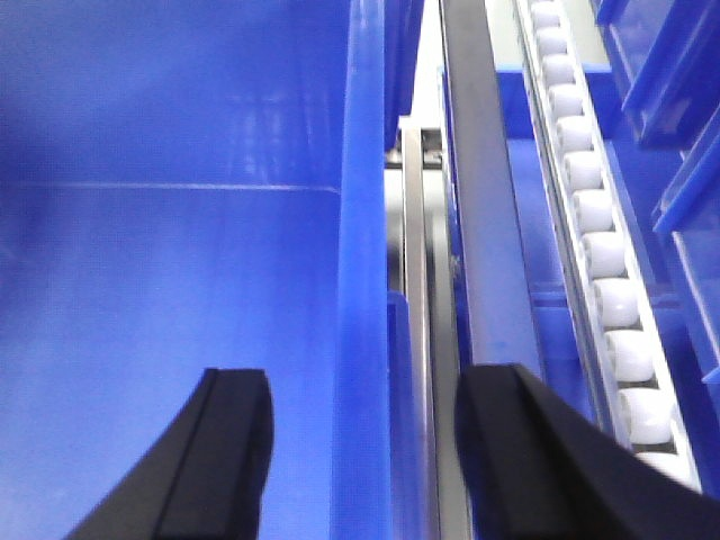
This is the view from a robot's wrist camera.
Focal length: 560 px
Where along the depth axis is the blue bin at (170, 282), counting from the camera?

It's about 13.6 inches away.

Depth comparison between the point at (358, 240) and the point at (20, 113): which is farther?

I think the point at (20, 113).

Guess how far the white roller track at (596, 249) is from the lens.

Its depth is about 14.1 inches.

How far does the point at (596, 479) lie from the point of view of this shot?

2.9 inches.

Depth estimate for the point at (179, 421), please.

3.7 inches, roughly.

What's the distance between the blue bin at (170, 282) and the point at (169, 408)?

About 3.1 inches apart.

Where along the depth axis is the point at (267, 255), counting from the camera?

Close to 14.0 inches.

